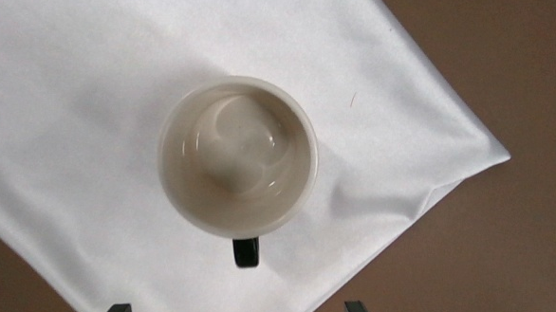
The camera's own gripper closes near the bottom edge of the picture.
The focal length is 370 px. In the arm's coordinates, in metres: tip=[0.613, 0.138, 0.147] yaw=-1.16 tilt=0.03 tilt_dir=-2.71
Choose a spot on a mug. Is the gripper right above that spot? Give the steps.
Mug: at (238, 149)
Where the gripper would land: (246, 241)
Gap right in the image ≈ -0.006 m
Gap up in the image ≈ 0.061 m
Image right, in the arm's axes = (cos(yaw), sin(yaw)) = (cos(-1.16), sin(-1.16)) = (0.399, -0.917)
Image up, in the arm's axes = (-sin(yaw), cos(yaw)) = (0.917, 0.399)
Move = gap right × image right + gap up × image up = -0.006 × (0.399, -0.917) + 0.061 × (0.917, 0.399) = (0.054, 0.030) m
Goal = tip + move = (0.613, 0.138) + (0.054, 0.030) = (0.667, 0.168) m
Length of the move = √(0.054² + 0.030²) = 0.062 m
Lined up (within 0.02 m)? 0.062 ≥ 0.02, so no
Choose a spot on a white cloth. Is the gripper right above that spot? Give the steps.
White cloth: at (83, 40)
Where the gripper would land: (246, 241)
Gap right in the image ≈ -0.123 m
Gap up in the image ≈ 0.146 m
Image right, in the arm's axes = (cos(yaw), sin(yaw)) = (cos(-1.16), sin(-1.16)) = (0.399, -0.917)
Image up, in the arm's axes = (-sin(yaw), cos(yaw)) = (0.917, 0.399)
Move = gap right × image right + gap up × image up = -0.123 × (0.399, -0.917) + 0.146 × (0.917, 0.399) = (0.085, 0.171) m
Goal = tip + move = (0.613, 0.138) + (0.085, 0.171) = (0.698, 0.309) m
Length of the move = √(0.085² + 0.171²) = 0.191 m
Lined up (within 0.02 m)? 0.191 ≥ 0.02, so no
